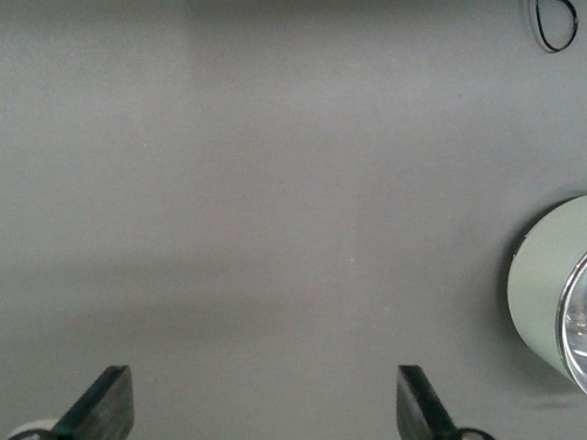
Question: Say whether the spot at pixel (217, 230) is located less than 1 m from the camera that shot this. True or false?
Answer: True.

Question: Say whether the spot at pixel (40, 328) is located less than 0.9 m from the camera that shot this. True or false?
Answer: True.

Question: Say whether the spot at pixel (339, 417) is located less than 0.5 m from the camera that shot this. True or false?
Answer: False.

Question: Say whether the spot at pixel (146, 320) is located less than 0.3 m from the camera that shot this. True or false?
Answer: False.

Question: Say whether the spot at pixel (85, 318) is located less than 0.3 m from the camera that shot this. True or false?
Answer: False.

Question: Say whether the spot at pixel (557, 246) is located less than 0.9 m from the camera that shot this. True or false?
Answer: True.

